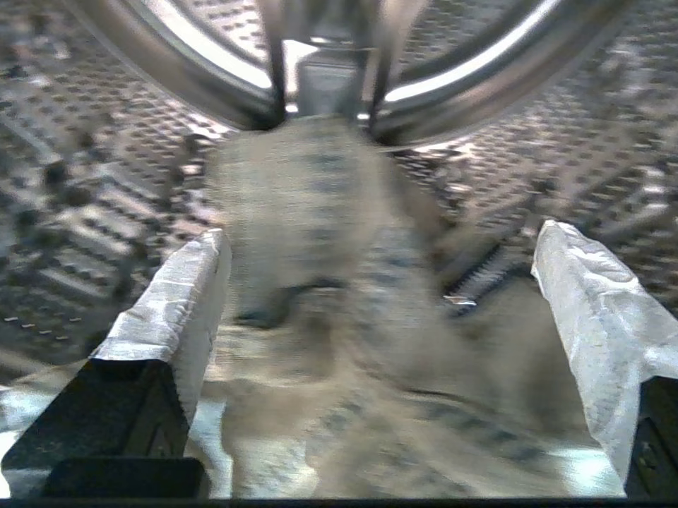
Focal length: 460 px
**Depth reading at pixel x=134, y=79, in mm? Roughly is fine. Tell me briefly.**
Somewhere near 472 millimetres.

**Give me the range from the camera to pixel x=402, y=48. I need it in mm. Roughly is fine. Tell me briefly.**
520 millimetres or so.

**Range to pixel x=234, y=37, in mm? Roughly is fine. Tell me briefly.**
It's about 511 millimetres away.

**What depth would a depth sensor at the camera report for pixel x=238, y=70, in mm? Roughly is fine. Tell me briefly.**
527 millimetres or so.

